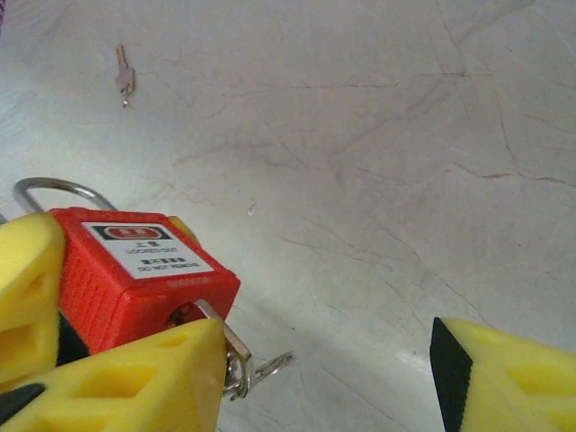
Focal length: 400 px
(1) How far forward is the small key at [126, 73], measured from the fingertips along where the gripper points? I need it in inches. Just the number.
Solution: 12.1
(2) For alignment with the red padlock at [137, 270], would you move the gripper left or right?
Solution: left
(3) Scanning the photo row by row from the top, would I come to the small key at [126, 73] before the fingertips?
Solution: yes
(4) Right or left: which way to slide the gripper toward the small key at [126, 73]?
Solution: left
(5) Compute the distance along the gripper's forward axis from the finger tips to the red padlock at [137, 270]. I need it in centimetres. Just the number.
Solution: 1.3
